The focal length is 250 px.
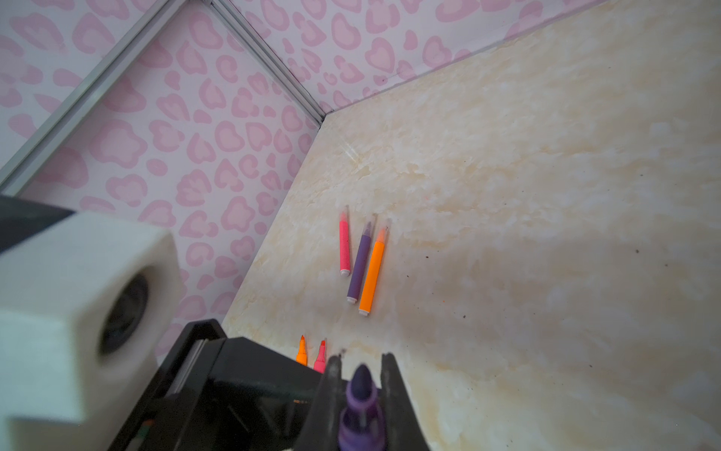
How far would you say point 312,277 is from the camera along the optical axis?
445 millimetres

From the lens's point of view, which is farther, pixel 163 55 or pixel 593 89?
pixel 163 55

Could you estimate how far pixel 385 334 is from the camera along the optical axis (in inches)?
12.16

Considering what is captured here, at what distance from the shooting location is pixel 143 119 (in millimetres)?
529

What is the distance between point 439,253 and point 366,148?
0.971 feet

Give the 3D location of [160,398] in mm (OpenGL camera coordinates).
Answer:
(-81, -66, -104)

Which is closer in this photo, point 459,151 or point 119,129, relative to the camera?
point 459,151

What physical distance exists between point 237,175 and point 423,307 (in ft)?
1.91

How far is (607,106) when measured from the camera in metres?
0.27

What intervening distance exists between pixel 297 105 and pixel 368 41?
0.31 meters

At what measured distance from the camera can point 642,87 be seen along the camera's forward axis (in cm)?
25.8

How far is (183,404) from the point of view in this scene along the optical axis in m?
0.10

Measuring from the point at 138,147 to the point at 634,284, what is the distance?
77.8 cm

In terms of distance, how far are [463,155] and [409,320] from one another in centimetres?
22.8

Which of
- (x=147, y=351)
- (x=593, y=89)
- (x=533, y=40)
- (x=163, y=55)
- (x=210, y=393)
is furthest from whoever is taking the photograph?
(x=163, y=55)

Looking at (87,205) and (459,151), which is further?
(87,205)

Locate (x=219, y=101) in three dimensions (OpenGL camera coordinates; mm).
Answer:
(-345, 290, -625)

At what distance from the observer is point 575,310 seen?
0.695 ft

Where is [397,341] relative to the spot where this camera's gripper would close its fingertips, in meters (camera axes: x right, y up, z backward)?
(0.046, -0.076, -0.202)

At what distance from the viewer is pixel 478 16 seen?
43.4 cm

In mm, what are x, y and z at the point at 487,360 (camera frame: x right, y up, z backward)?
(120, -116, -234)

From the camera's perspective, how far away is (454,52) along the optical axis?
495mm

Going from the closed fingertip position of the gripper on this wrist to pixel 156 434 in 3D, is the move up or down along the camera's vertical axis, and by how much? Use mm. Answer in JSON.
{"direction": "down", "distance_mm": 19}

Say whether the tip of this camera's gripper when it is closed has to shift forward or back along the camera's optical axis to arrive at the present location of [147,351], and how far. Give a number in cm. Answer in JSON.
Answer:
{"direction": "back", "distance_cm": 1.7}

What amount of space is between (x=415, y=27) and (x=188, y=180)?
58.1cm

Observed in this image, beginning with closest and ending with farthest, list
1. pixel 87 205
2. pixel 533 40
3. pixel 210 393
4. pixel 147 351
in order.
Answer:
pixel 147 351 < pixel 210 393 < pixel 533 40 < pixel 87 205

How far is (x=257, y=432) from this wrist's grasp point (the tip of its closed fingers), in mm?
64
